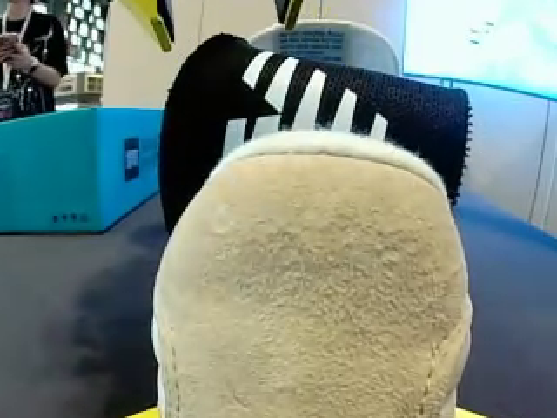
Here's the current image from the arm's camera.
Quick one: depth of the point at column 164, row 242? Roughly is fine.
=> Somewhere near 364 millimetres.
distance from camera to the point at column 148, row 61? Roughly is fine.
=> The point at column 148, row 61 sits about 2357 millimetres away.
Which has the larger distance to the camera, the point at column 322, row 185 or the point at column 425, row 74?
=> The point at column 425, row 74 is further.
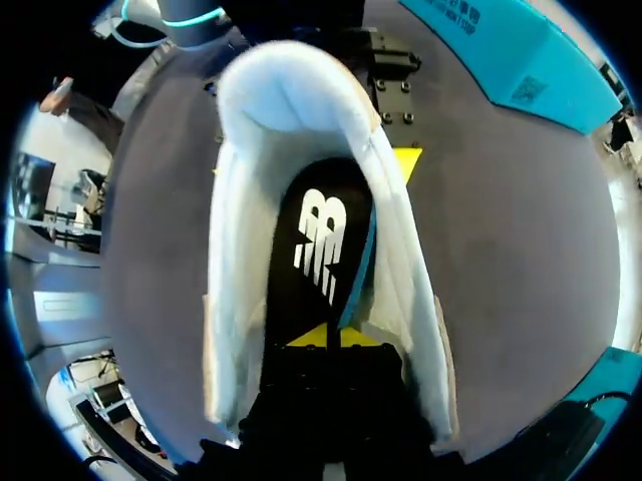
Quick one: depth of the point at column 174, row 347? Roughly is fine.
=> Somewhere near 164 millimetres.
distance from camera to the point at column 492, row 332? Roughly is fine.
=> The point at column 492, row 332 sits about 131 millimetres away.
